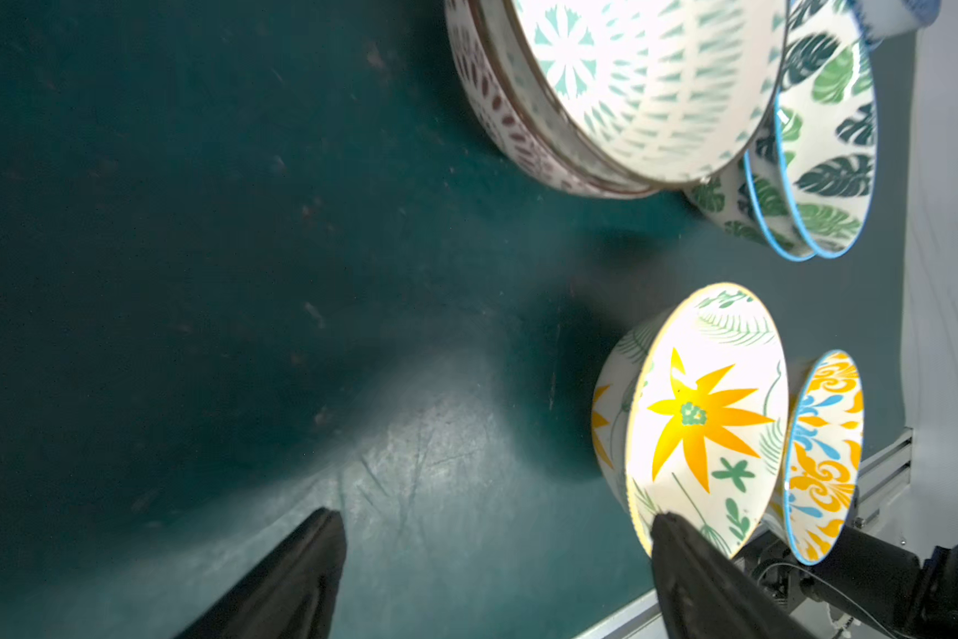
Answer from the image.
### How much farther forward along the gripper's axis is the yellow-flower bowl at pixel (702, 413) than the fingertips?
4.0 inches more.

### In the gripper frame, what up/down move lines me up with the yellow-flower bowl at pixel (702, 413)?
Move the gripper 1.9 inches down.

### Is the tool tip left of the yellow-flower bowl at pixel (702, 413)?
yes

